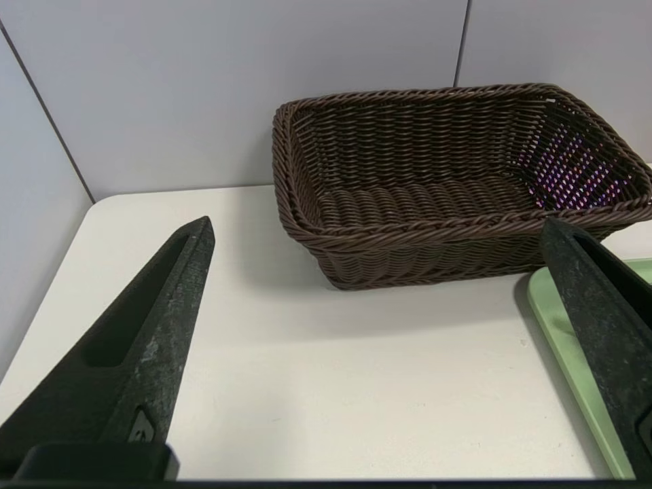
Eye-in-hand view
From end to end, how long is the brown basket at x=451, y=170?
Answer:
Approx. 30.0 cm.
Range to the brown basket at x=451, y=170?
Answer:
Approx. 48.5 cm.
